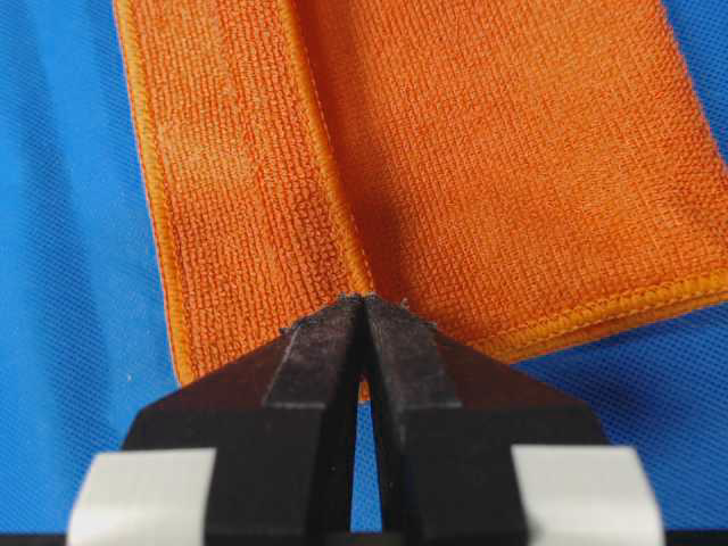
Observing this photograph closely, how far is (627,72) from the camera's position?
0.174 metres

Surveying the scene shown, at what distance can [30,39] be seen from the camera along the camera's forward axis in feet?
0.685

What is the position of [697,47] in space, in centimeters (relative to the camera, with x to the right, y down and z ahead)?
(8.3, -5.8, 18.0)

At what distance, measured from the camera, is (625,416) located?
170 mm

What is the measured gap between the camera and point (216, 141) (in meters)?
0.183

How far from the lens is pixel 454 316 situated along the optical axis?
0.176m

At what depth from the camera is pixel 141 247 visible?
0.633ft

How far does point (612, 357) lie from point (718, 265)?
0.032m

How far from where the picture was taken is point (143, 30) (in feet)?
0.620

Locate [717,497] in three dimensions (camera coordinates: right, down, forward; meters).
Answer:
(0.079, 0.047, 0.162)

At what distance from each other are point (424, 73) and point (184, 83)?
0.198ft

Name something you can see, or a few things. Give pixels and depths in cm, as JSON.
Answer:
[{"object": "towel", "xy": [512, 159], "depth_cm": 18.3}]

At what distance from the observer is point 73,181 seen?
0.201 meters

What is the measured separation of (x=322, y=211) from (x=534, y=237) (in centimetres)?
5.1

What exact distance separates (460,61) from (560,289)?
0.198 feet
